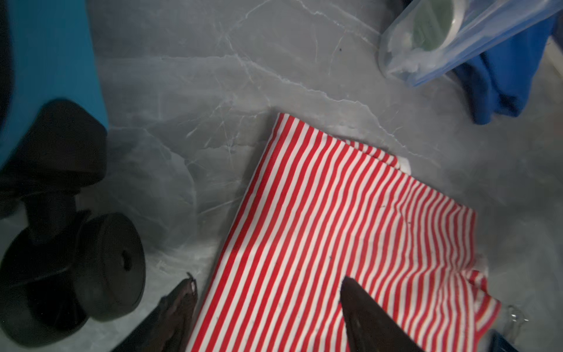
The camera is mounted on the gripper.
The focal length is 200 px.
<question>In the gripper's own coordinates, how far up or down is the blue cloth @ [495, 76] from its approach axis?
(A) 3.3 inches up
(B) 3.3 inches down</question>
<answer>A</answer>
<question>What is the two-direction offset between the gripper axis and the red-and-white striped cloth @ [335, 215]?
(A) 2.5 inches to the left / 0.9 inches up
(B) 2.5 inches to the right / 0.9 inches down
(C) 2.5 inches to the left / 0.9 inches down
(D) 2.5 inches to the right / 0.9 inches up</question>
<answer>B</answer>
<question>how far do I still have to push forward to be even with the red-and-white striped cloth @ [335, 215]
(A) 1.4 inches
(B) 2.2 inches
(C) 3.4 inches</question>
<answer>C</answer>
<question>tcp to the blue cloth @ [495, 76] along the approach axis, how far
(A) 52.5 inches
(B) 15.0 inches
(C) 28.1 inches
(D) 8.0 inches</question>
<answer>D</answer>
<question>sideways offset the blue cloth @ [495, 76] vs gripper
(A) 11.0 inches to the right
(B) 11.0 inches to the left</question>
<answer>A</answer>
